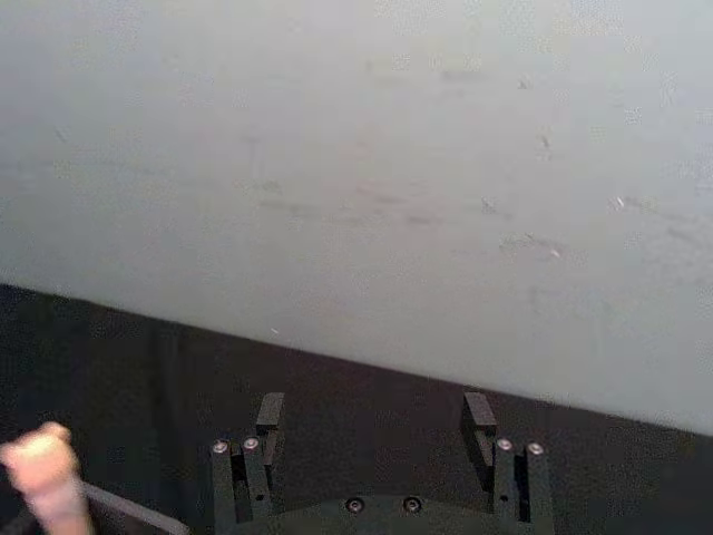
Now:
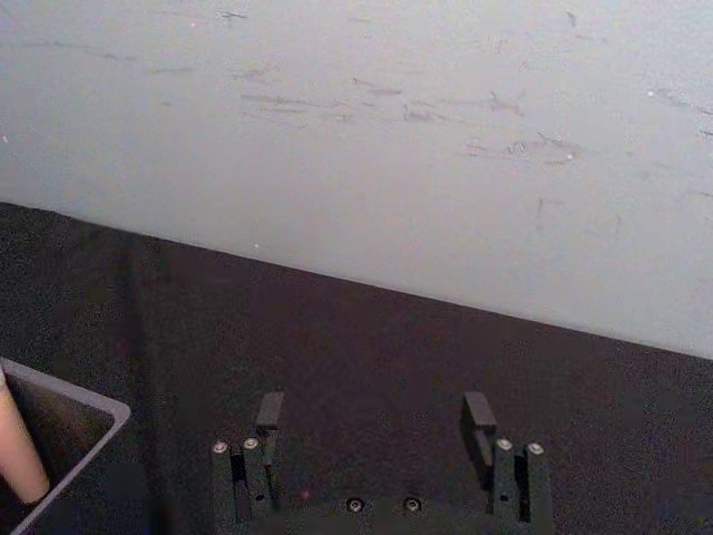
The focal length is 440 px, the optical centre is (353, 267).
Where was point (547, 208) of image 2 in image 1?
[539, 297]
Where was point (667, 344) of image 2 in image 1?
[665, 419]
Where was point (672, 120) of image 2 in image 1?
[642, 223]
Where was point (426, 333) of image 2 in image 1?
[433, 415]
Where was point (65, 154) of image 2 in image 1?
[100, 250]
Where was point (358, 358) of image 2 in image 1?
[370, 443]
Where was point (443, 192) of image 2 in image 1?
[444, 283]
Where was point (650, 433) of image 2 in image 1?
[651, 514]
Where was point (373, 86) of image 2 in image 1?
[377, 195]
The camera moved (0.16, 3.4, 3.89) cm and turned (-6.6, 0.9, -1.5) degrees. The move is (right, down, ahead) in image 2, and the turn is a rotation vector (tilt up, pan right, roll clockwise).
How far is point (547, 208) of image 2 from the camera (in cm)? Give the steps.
Same point in image 1: (539, 297)
Lens distortion: small
Corrected for the turn = (539, 297) rotated by (6.6, -0.9, 1.5) degrees = (530, 251)
Disparity in y = 251 − 208 = 43 px
Pixels from centre = 251 − 267 = -16 px
Depth = (focal length × move down − pixels from centre × move ahead) / disparity = (440 × 3.4 − (-16) × 3.89) / 43 = (1496 − (-62.24)) / 43 = 1558.24 / 43 = 36.2 cm
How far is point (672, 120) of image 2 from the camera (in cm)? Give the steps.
Same point in image 1: (642, 223)
Lens distortion: small
Corrected for the turn = (642, 223) rotated by (6.6, -0.9, 1.5) degrees = (639, 179)
Disparity in y = 179 − 120 = 59 px
Pixels from centre = 179 − 267 = -88 px
Depth = (focal length × move down − pixels from centre × move ahead) / disparity = (440 × 3.4 − (-88) × 3.89) / 59 = (1496 − (-342.32)) / 59 = 1838.32 / 59 = 31.2 cm
